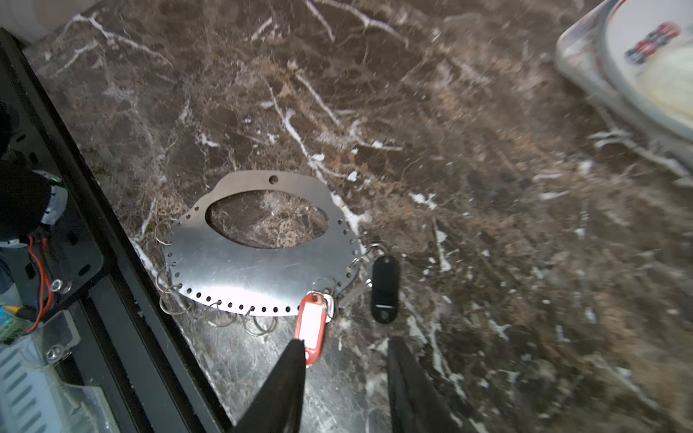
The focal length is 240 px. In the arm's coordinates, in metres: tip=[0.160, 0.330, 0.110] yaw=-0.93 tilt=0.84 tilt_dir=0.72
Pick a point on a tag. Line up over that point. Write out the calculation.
Tag: at (309, 332)
Going straight down, the gripper lands at: (357, 335)
Gap right in the picture ≈ -0.037 m
Gap up in the picture ≈ 0.001 m
Picture right, in the arm's axes = (cos(yaw), sin(yaw)) = (cos(-0.93), sin(-0.93)) = (0.598, -0.802)
Picture up, in the arm's axes = (-sin(yaw), cos(yaw)) = (0.802, 0.598)
Move = gap right × picture right + gap up × picture up = -0.037 × (0.598, -0.802) + 0.001 × (0.802, 0.598) = (-0.021, 0.030) m
Target = tip + move = (0.160, 0.330) + (-0.021, 0.030) = (0.139, 0.360) m
Length of the move = √((-0.021)² + 0.030²) = 0.037 m
Lined up before moving (within 0.02 m)? 0.037 ≥ 0.02, so no
